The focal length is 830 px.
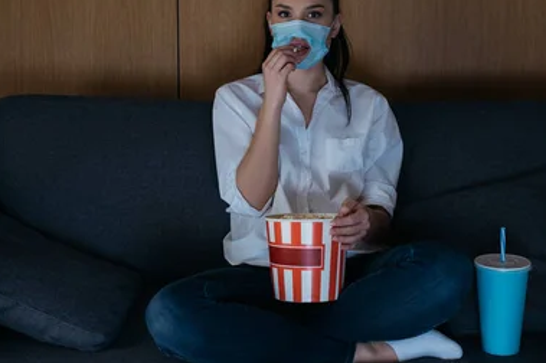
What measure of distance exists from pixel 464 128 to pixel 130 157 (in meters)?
0.81

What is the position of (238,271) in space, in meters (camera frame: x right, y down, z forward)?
(-0.07, 0.19, 1.75)

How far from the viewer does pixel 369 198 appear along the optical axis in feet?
6.11

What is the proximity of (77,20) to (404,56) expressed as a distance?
0.95 meters

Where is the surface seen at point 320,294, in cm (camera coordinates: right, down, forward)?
(9, 21, 154)

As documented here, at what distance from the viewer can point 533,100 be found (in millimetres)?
2154

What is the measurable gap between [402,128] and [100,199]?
2.45ft

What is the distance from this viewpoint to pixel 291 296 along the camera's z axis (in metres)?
1.55

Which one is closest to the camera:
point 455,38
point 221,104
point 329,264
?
point 329,264

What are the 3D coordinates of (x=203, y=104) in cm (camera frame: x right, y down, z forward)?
(-17, -19, 202)

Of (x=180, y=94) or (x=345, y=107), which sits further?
(x=180, y=94)

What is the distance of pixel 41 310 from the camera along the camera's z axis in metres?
1.62

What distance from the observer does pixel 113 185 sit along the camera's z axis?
6.45ft

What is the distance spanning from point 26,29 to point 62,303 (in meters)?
1.07

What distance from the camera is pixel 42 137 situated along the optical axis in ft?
6.56

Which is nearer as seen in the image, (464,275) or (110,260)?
(464,275)

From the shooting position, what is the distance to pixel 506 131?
78.2 inches

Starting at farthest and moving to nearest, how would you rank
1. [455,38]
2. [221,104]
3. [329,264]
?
[455,38], [221,104], [329,264]

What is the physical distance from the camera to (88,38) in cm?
240

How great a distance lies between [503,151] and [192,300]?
2.82 ft

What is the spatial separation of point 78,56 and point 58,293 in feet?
3.15

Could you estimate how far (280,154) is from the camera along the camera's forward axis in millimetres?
1861

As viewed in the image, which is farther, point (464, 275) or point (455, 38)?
point (455, 38)
